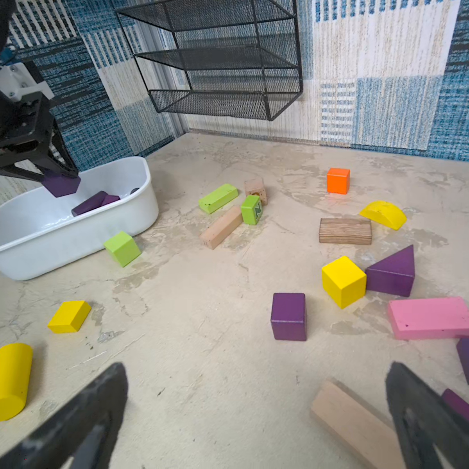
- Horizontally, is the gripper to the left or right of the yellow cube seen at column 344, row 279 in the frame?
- left
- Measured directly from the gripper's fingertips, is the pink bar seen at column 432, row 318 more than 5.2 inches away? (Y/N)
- Y
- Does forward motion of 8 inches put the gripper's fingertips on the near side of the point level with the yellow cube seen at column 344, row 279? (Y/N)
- N
